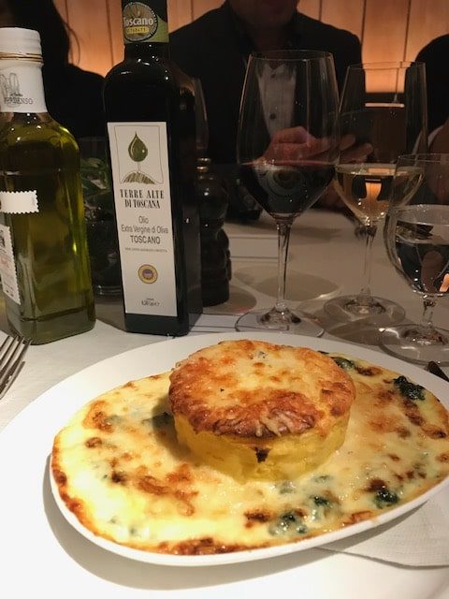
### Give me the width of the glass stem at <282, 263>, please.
0.007 m

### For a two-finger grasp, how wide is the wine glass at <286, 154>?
0.070 m

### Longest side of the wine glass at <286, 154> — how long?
0.197 m

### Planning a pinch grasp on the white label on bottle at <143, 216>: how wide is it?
0.038 m

